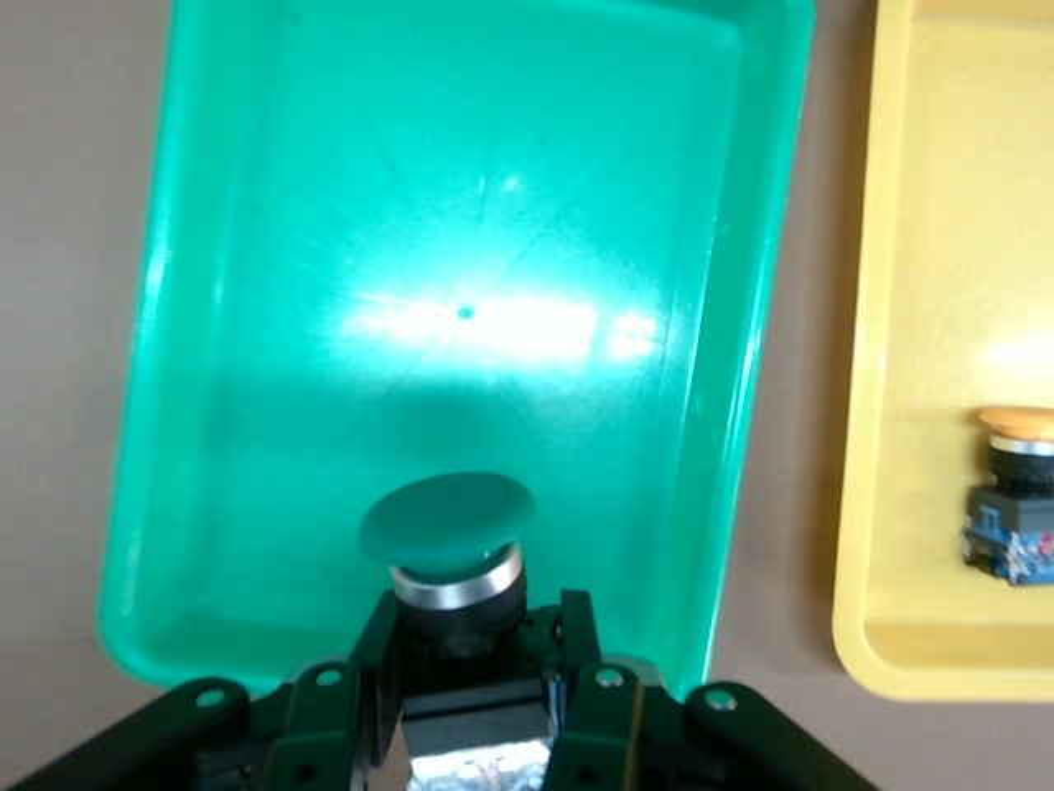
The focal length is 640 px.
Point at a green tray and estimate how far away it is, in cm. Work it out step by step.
Pixel: (466, 234)
Endpoints: (140, 299), (754, 376)
Size in the image = sqrt((754 - 140)^2 + (376 - 299)^2) = 619 px
True size ≈ 24.7 cm
Depth = focal length * true size / size in the image = 640 * 24.7 / 619 = 25.5 cm
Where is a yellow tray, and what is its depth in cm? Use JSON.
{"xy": [957, 262], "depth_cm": 29.7}
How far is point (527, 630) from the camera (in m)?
0.146
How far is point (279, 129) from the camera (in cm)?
26.8
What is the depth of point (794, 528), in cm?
29.9
